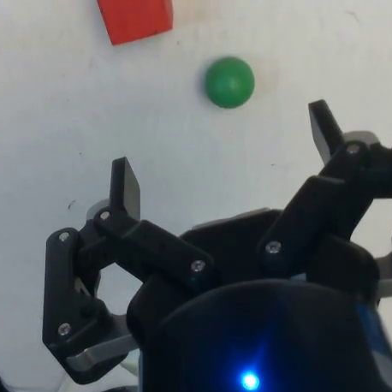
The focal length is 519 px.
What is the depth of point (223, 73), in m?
0.44
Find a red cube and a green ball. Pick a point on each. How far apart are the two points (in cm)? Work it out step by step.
Red cube: at (134, 19), depth ≈ 39.8 cm
Green ball: at (229, 82), depth ≈ 44.3 cm
Difference in the image plane ≈ 8.7 cm
Depth difference = 44.3 - 39.8 = 4.5 cm
Straight-line distance = sqrt(difference in the image plane^2 + depth difference^2) = sqrt(8.7^2 + 4.5^2) = 9.8 cm
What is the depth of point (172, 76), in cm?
48.0
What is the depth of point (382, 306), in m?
0.67
